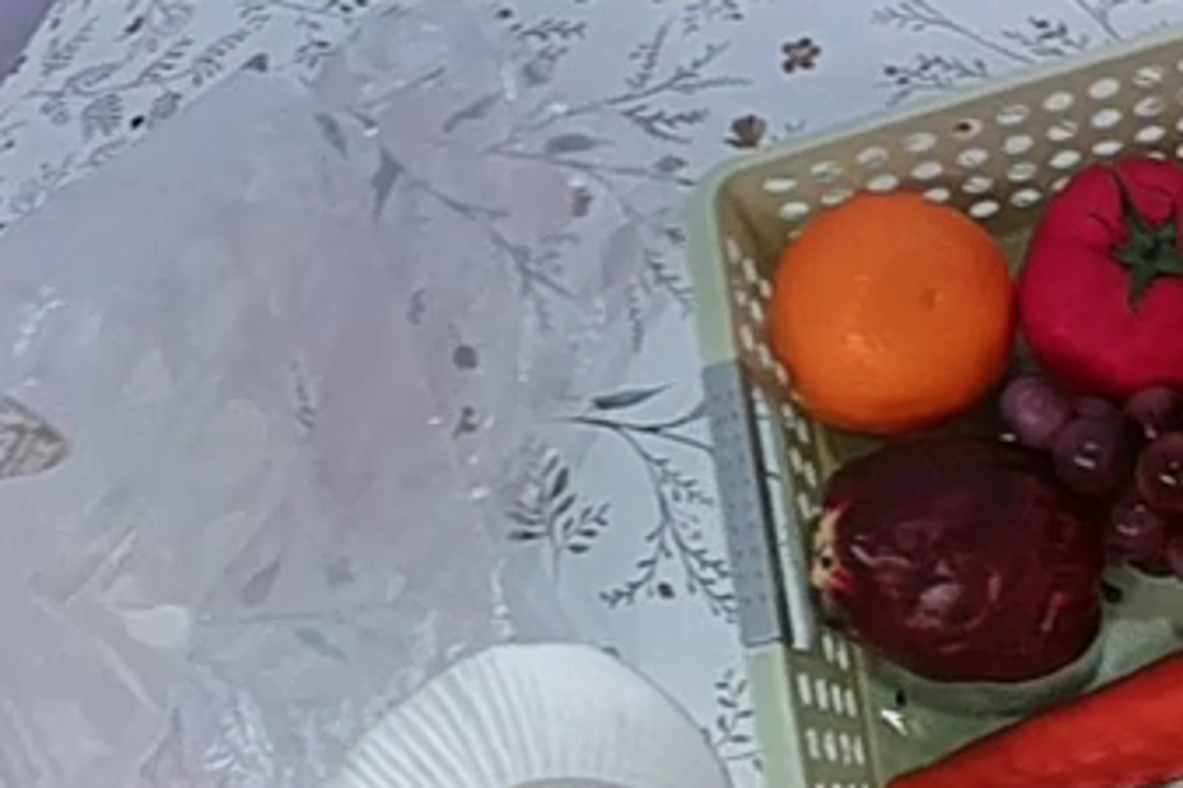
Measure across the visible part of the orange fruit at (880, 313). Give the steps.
Actual span ≈ 7.1 cm
Endpoints: (771, 313), (1013, 313)
Span in the image = 1013 − 771 = 242 px
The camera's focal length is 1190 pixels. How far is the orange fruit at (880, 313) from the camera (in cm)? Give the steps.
Depth = focal length × actual span ÷ span in the image = 1190 × 7.1 ÷ 242 = 34.9 cm
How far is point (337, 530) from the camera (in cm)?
44.7
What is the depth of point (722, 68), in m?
0.480
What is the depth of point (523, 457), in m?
0.433
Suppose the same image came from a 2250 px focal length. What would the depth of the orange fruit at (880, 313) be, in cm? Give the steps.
Depth = focal length × actual span ÷ span in the image = 2250 × 7.1 ÷ 242 = 66.0 cm
